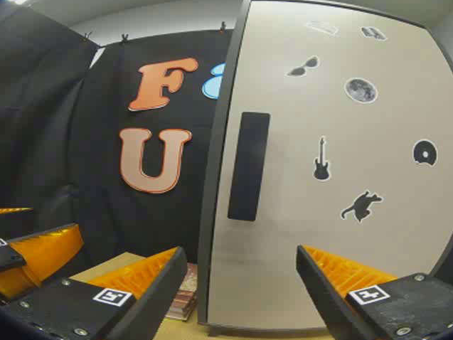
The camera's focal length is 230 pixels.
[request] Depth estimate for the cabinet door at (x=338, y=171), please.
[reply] 0.251 metres.
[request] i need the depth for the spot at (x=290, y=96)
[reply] 0.268 metres.
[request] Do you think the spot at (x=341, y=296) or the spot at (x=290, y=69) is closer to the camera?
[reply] The spot at (x=341, y=296).
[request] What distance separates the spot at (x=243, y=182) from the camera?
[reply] 0.250 metres.
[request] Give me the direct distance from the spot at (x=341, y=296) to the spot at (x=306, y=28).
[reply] 0.384 metres.
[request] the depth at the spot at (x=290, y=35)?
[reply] 0.281 metres.
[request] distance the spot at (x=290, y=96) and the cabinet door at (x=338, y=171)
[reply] 0.122 metres.
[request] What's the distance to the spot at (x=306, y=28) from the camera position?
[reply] 0.278 metres.
